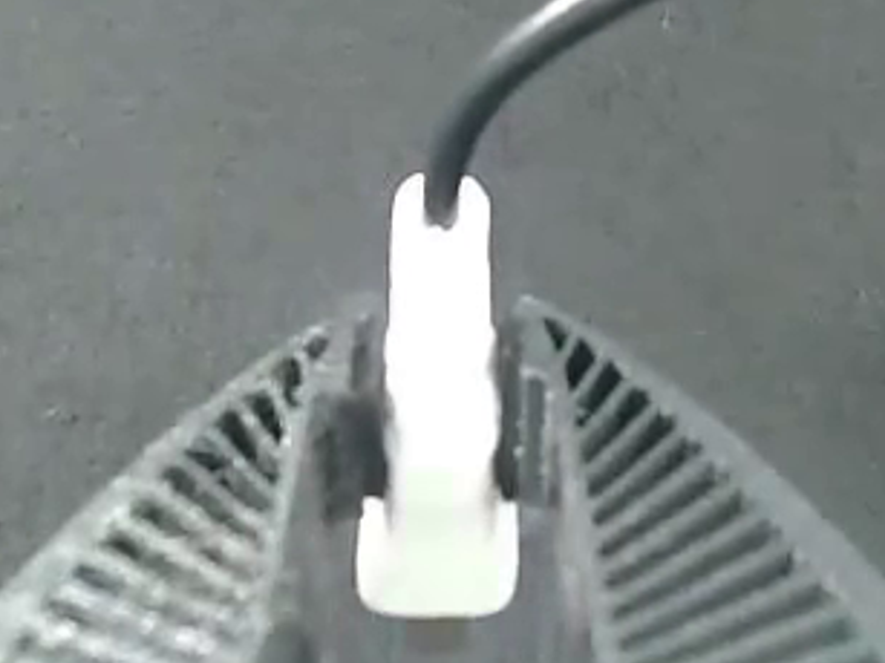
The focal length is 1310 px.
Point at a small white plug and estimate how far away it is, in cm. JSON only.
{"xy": [436, 456], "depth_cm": 12.5}
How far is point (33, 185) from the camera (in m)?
0.292
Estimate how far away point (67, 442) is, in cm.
25.5
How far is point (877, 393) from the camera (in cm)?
23.2
